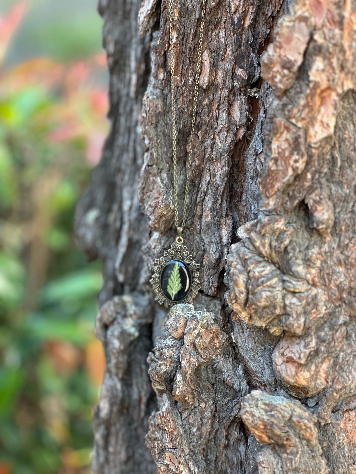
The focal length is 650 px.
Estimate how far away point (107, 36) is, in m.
0.517
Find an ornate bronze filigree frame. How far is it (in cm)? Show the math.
Pixel: (192, 266)
Edge pixels: (171, 305), (180, 243)
Size in pixels = sqrt((180 - 171)**2 + (305 - 243)**2) = 63 px
Actual size ~ 4.3 cm
Depth = focal length * actual size / size in pixels = 650 * 4.3 / 63 = 44.4 cm
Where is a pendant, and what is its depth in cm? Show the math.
Pixel: (175, 276)
Edge pixels: (173, 304), (179, 237)
Size in pixels = sqrt((179 - 173)**2 + (304 - 237)**2) = 67 px
Actual size ~ 4.6 cm
Depth = focal length * actual size / size in pixels = 650 * 4.6 / 67 = 44.6 cm
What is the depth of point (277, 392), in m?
0.406
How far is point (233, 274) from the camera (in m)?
0.391
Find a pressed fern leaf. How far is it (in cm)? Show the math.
Pixel: (174, 282)
Edge pixels: (172, 299), (177, 263)
Size in pixels = sqrt((177 - 172)**2 + (299 - 263)**2) = 36 px
Actual size ~ 2.5 cm
Depth = focal length * actual size / size in pixels = 650 * 2.5 / 36 = 45.1 cm
